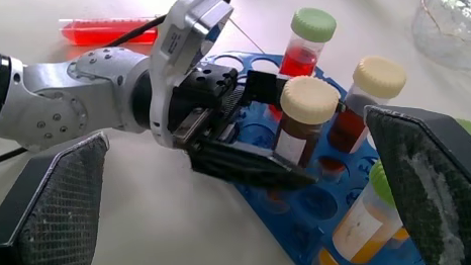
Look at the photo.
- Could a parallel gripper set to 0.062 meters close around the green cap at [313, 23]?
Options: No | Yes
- Yes
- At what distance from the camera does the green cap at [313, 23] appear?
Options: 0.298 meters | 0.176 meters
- 0.298 meters
